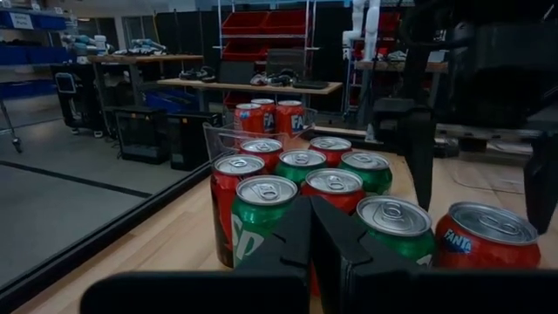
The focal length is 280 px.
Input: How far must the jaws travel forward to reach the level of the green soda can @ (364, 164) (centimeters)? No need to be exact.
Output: 20
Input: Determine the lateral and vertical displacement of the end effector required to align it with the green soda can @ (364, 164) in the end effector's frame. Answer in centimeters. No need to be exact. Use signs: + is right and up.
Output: [8, -6]
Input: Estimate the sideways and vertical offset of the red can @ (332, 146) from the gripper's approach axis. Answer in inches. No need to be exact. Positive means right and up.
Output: [2, -2]
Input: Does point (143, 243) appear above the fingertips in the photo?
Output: no
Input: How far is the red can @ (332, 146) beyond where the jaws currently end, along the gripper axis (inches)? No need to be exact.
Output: 10
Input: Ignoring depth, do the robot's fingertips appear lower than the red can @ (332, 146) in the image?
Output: yes
